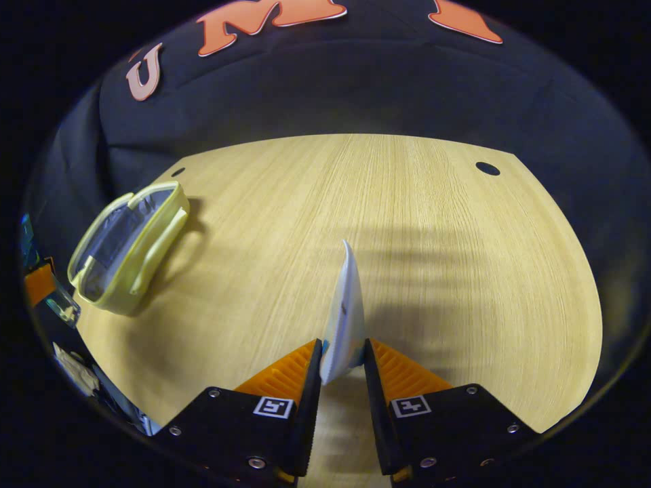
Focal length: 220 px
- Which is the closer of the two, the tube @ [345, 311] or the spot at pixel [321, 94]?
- The tube @ [345, 311], it seems.
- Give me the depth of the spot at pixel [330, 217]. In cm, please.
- Close to 31 cm.
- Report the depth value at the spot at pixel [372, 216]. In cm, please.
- Somewhere near 30 cm.
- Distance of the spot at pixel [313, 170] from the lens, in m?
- Roughly 0.40 m from the viewpoint.
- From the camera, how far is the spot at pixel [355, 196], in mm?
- The camera is 330 mm from the spot at pixel [355, 196].
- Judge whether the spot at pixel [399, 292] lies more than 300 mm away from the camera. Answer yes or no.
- No
